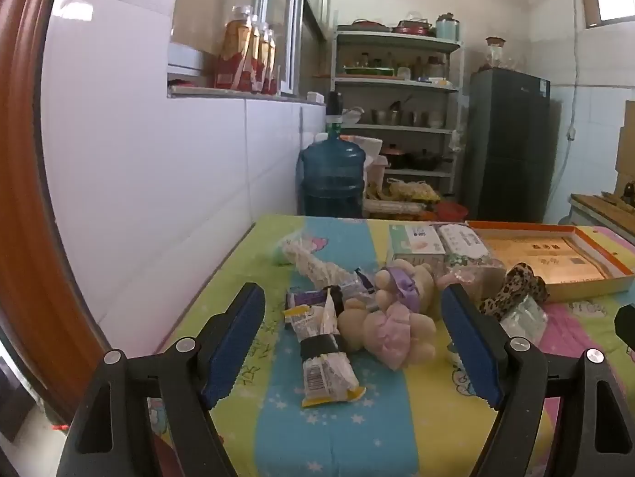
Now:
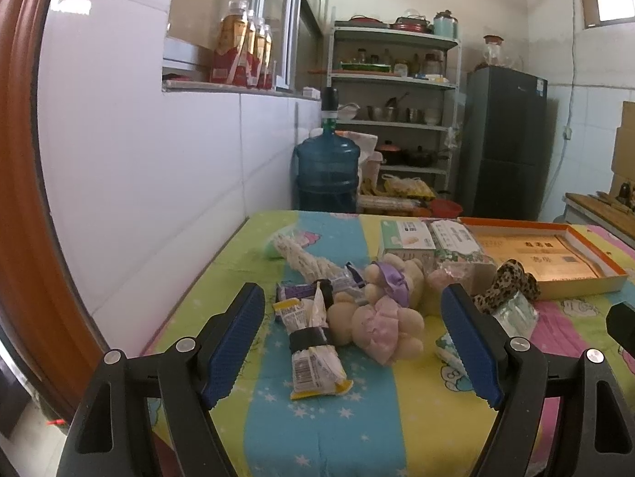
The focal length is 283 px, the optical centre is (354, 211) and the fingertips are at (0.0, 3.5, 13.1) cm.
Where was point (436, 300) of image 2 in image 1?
[439, 301]
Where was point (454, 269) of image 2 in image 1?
[464, 273]
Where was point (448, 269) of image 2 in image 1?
[458, 274]
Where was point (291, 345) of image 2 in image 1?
[302, 352]
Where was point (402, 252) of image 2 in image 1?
[412, 257]
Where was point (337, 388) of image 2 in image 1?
[349, 395]
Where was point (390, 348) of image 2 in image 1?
[402, 354]
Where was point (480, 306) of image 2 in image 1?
[490, 310]
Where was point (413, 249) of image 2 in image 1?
[423, 254]
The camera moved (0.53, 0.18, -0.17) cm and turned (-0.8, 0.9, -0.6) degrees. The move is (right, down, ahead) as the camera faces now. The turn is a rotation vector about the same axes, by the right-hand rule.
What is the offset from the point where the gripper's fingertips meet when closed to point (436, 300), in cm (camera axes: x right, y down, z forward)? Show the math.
In image 1: (439, 301)
Lens distortion: small
With the camera's turn undone = (439, 301) rotated by (0.8, -0.9, 0.6) degrees = (433, 297)
Disparity in x = 433 − 436 = -3 px, too small to triangulate
Depth by eye ≈ 30.8 cm
Right of the camera ≈ 9.5 cm
Down from the camera ≈ 10.4 cm
From the fingertips = (right, down, depth) − fingertips = (9.5, 10.4, 30.8) − (0.0, 3.5, 13.1) = (9.5, 6.9, 17.7) cm
Would the fingertips close on that exact spot? no
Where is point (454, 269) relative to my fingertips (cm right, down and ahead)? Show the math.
In image 1: (464, 273)
Lens distortion: small
With the camera's turn undone = (464, 273) rotated by (0.8, -0.9, 0.6) degrees = (458, 270)
Disparity in x = 458 − 454 = 4 px, too small to triangulate
Depth by eye ≈ 31.0 cm
Right of the camera ≈ 11.6 cm
Down from the camera ≈ 6.8 cm
From the fingertips = (right, down, depth) − fingertips = (11.6, 6.8, 31.0) − (0.0, 3.5, 13.1) = (11.6, 3.3, 17.9) cm
Would the fingertips close on that exact spot? no
